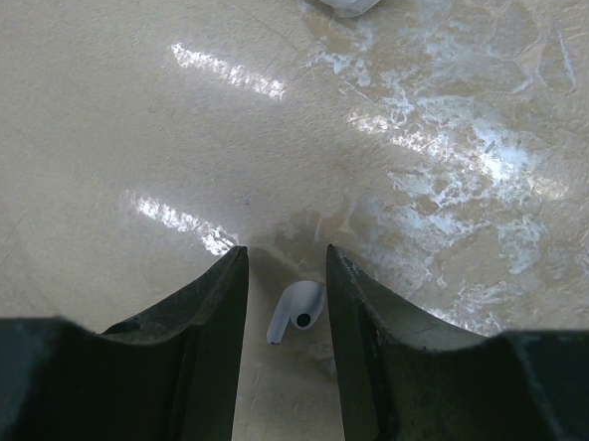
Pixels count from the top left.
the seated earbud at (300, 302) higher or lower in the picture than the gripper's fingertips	lower
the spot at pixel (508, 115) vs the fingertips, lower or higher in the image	higher
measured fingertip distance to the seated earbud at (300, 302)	0.8 in
